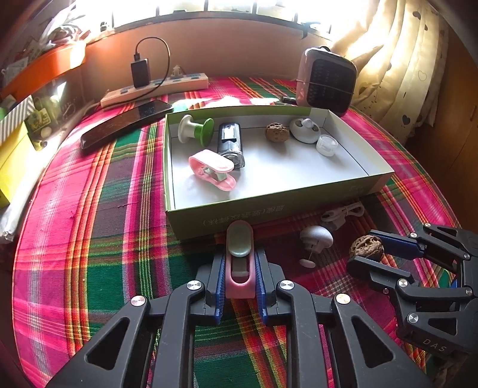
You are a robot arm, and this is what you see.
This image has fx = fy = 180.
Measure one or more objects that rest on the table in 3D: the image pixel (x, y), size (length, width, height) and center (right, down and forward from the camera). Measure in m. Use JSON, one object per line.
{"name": "white cable", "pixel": [357, 209], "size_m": [0.059, 0.011, 0.017], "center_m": [0.098, 0.016, 0.149]}

